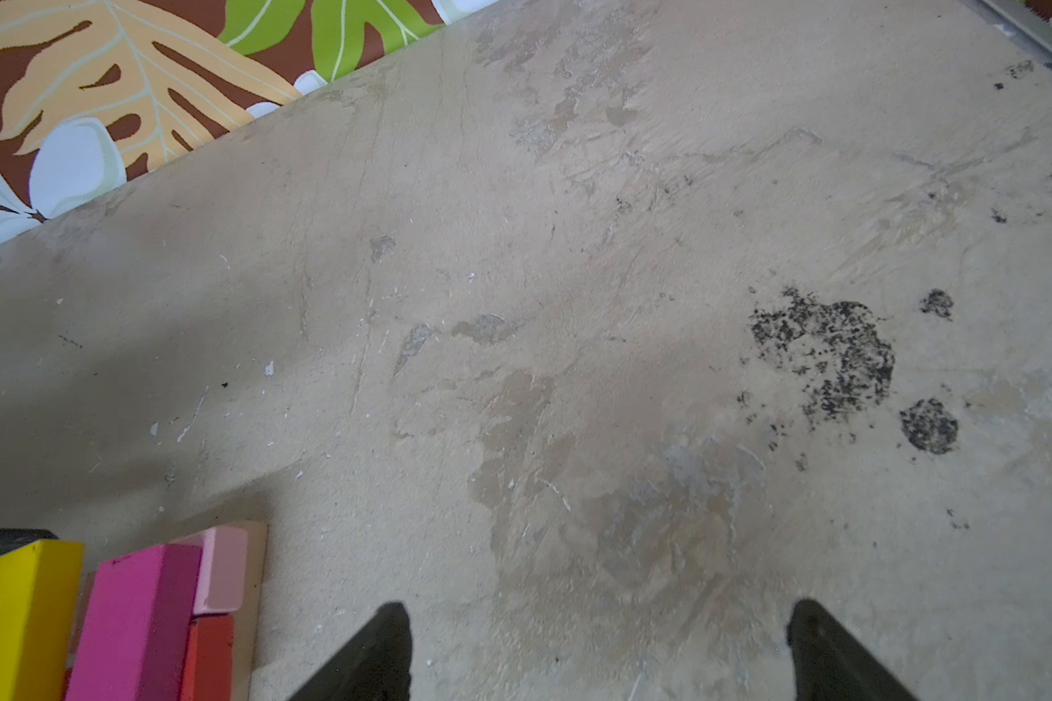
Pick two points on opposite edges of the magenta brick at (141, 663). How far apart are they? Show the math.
Actual size ≈ 3.6 cm
Edge pixels: (77, 652), (181, 670)
Size in pixels = sqrt((181 - 77)^2 + (670 - 652)^2) = 106 px
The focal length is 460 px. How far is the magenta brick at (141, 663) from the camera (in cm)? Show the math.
Depth = focal length * actual size / size in pixels = 460 * 3.6 / 106 = 15.6 cm
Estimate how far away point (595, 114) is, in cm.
27.1
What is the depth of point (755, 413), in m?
0.182
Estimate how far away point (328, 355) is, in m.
0.243
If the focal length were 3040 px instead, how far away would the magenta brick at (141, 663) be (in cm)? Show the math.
Depth = focal length * actual size / size in pixels = 3040 * 3.6 / 106 = 103.2 cm
